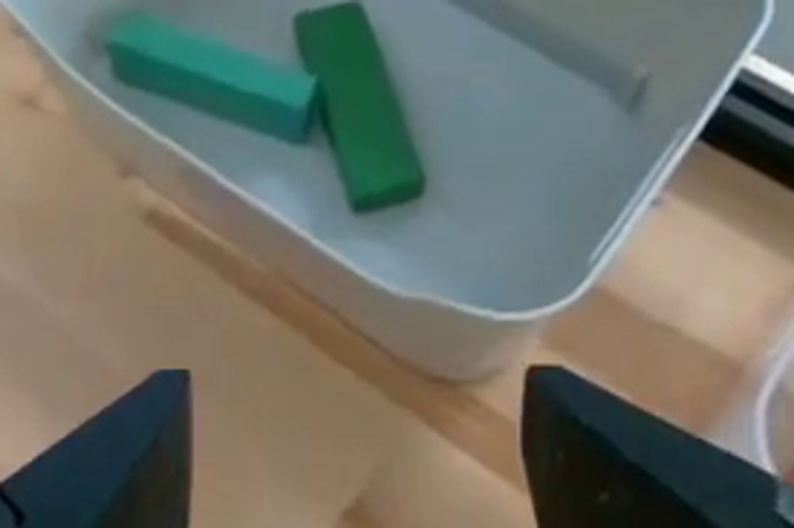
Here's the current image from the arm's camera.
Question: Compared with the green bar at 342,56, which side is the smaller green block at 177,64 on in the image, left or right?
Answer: left

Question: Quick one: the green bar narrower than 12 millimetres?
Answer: no

